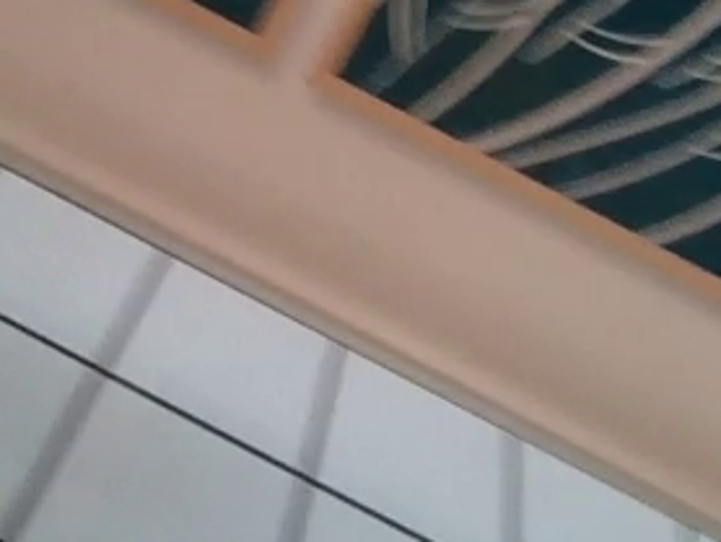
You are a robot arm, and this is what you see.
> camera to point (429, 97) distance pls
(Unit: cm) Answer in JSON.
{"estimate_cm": 49.9}
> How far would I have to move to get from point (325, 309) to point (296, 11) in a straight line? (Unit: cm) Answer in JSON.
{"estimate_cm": 16.0}
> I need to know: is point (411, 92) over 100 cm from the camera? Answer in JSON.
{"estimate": false}
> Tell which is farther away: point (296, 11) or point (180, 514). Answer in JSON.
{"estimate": "point (296, 11)"}
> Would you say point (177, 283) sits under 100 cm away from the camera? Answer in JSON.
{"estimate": true}
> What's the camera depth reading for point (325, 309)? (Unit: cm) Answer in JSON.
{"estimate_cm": 55.3}
